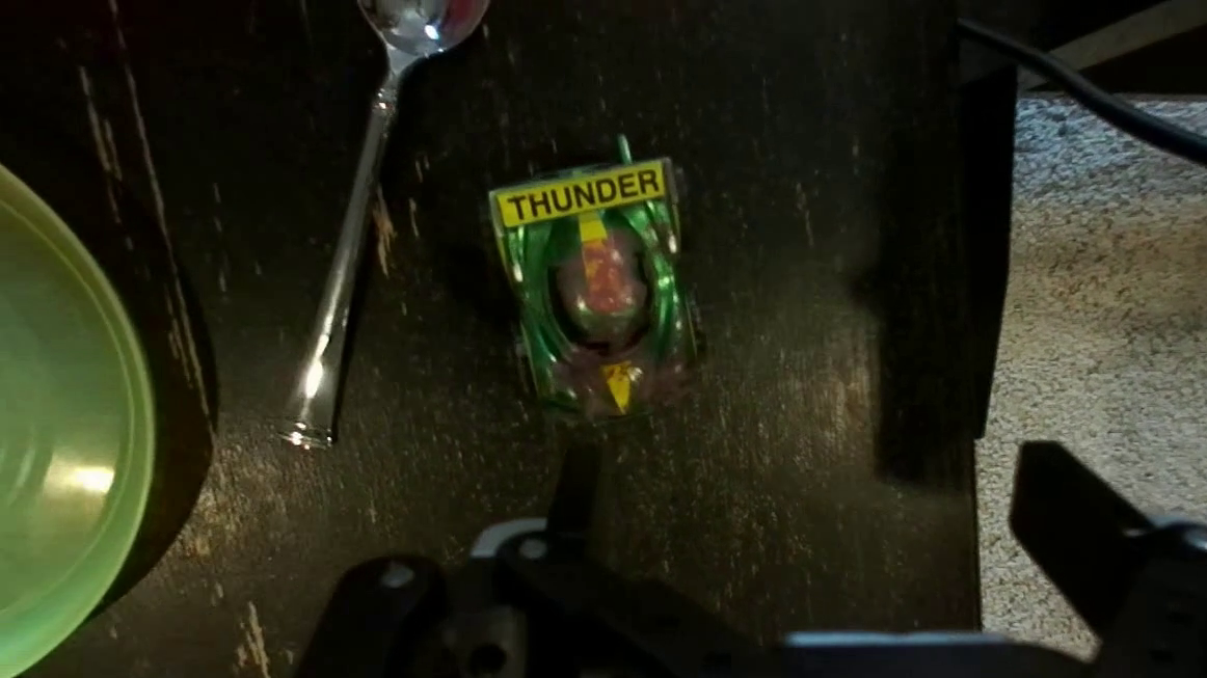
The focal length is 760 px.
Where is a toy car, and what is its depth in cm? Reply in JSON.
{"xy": [584, 221], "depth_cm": 21.1}
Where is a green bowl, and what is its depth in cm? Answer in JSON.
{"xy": [76, 392], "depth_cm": 24.1}
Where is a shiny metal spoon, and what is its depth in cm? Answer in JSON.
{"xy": [412, 34], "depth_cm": 22.8}
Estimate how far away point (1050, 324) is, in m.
0.711
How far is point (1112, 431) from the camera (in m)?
0.737
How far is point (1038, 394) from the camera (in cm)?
71.9
